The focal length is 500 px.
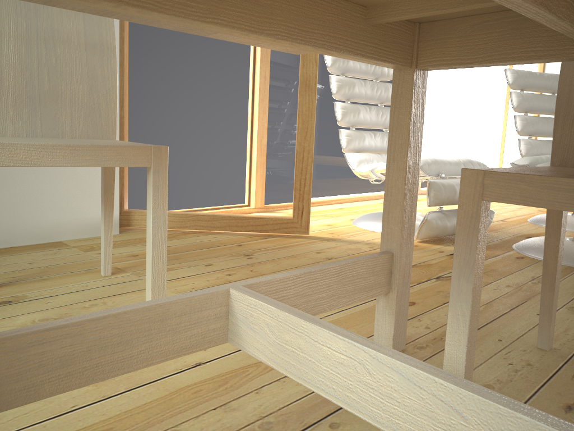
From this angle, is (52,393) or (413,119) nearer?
(52,393)

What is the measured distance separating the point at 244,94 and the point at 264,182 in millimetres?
411

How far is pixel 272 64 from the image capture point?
2.24 m

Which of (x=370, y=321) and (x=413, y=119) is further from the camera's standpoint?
(x=370, y=321)

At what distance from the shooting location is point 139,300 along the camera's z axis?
4.57 ft

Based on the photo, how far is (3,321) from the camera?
120 centimetres

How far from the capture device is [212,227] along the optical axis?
91.4 inches

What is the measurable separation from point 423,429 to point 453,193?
1.90m

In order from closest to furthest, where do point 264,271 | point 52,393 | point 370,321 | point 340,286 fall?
point 52,393, point 340,286, point 370,321, point 264,271

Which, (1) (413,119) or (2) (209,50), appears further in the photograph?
(2) (209,50)

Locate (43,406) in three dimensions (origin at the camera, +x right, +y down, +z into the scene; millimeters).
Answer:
(-418, 353, 854)

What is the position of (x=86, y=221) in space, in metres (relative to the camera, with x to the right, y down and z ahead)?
(-0.85, 0.09, 2.11)

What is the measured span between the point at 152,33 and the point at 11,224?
1.00m

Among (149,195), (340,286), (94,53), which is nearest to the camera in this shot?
(340,286)

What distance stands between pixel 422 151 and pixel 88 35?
338cm

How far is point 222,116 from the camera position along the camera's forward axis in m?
2.26

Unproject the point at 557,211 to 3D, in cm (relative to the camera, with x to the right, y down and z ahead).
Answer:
(61, 2, 111)

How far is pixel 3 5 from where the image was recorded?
1332 mm

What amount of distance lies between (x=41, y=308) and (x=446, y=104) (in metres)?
4.05

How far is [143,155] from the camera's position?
117 cm

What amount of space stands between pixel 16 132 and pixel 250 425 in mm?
1033

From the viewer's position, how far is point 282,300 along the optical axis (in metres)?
0.88

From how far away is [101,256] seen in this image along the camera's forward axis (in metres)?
1.60
